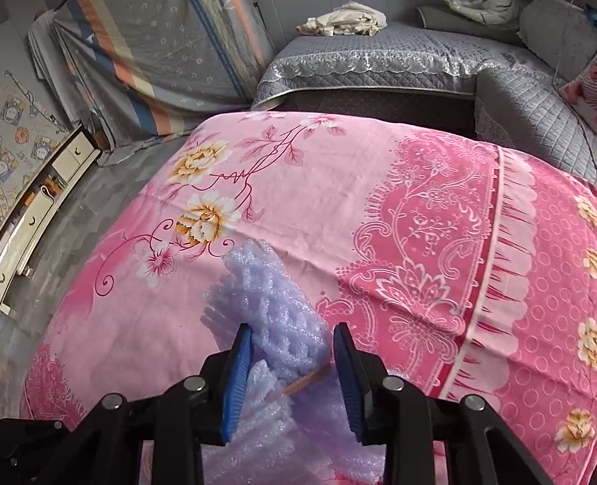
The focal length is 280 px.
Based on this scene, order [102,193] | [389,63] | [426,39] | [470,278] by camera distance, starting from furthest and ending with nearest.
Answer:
[102,193], [426,39], [389,63], [470,278]

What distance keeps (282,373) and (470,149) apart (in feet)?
1.15

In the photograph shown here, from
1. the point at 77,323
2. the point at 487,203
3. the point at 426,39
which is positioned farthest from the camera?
the point at 426,39

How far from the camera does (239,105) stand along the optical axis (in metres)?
1.77

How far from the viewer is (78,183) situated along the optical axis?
7.014 feet

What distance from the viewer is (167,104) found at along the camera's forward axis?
179.2cm

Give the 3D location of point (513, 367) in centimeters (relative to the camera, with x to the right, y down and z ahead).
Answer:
(17.1, 9.5, 15.6)

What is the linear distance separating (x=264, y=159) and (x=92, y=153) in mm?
2888

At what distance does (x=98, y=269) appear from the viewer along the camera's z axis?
0.35m

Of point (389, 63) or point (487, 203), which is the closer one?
point (487, 203)

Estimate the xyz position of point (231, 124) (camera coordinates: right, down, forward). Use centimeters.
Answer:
(-12.3, -21.9, 47.4)

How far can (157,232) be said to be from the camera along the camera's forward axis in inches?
13.87

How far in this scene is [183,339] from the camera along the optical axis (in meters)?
0.25

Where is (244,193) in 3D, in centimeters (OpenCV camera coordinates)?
(-6.8, -6.3, 34.8)

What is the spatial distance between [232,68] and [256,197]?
165.3cm

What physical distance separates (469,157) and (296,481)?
0.36 metres

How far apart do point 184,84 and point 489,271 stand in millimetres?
2097

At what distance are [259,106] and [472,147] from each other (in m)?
1.13

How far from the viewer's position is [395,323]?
0.21 metres

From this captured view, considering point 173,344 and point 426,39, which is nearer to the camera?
point 173,344

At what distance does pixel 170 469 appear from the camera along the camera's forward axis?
0.04 meters

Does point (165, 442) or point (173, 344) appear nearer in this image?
point (165, 442)

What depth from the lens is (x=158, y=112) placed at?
6.140ft
